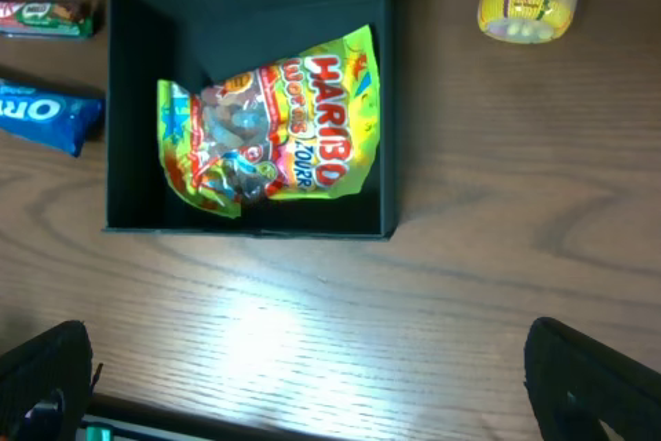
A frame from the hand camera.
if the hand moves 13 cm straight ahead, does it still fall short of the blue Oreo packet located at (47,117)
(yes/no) yes
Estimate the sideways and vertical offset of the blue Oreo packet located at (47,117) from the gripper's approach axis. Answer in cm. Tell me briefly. You'd move 21.9 cm to the left and 2.9 cm down.
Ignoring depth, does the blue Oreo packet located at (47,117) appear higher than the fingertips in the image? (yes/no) Yes.
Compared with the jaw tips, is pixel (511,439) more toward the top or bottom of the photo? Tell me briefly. Pixel (511,439) is closer to the bottom edge than the jaw tips.
